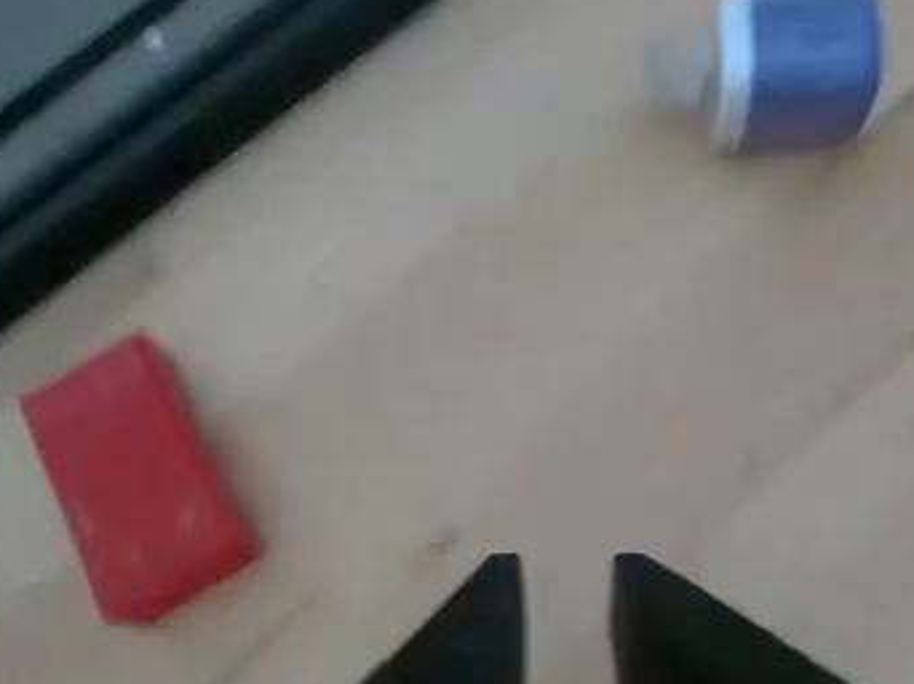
Suppose the image is cut in two down the middle and only the left piece is saved. Is the dark frame rail near 22,209 in the saved piece?
yes
Should a centred tool travel towards or away from the left side of the frame to grab the dark frame rail near 22,209?
towards
